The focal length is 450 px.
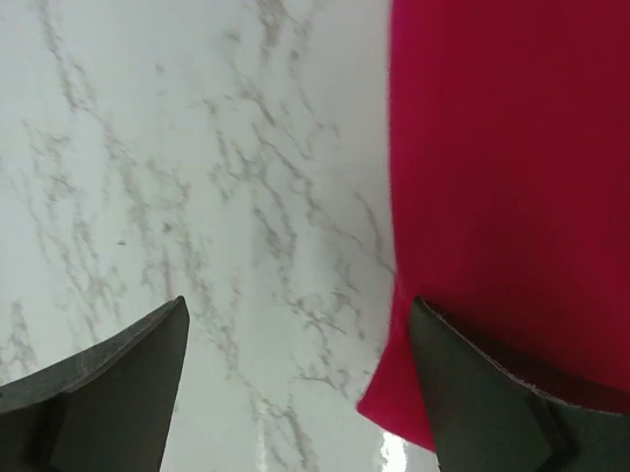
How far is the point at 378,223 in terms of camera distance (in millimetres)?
175

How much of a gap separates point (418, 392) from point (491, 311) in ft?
0.129

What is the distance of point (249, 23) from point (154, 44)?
0.203 ft

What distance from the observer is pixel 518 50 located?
13.9 cm

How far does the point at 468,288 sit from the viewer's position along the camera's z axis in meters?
0.149

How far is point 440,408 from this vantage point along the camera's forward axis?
118mm

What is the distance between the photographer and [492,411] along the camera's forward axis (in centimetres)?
8.6

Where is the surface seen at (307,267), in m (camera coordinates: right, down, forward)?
(-0.003, 0.014, 0.191)

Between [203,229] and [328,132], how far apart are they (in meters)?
0.079

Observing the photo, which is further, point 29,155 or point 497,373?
point 29,155

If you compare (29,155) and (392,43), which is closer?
(392,43)

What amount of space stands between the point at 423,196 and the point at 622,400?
3.75 inches

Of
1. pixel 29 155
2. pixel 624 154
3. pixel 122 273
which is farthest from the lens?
pixel 29 155

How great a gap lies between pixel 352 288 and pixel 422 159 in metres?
0.058

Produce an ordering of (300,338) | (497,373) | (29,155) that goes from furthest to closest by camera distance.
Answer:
1. (29,155)
2. (300,338)
3. (497,373)

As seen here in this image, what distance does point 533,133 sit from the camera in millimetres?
137

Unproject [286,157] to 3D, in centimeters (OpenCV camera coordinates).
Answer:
(-1.2, -3.3, 19.5)

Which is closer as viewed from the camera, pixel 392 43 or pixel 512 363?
pixel 512 363

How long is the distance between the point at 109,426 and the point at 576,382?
8.9cm

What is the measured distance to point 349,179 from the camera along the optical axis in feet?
0.594

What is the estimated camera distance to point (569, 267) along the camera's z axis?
0.132m

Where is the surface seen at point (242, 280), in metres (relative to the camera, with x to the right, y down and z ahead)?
(-0.033, 0.021, 0.208)

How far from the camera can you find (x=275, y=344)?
0.200 meters
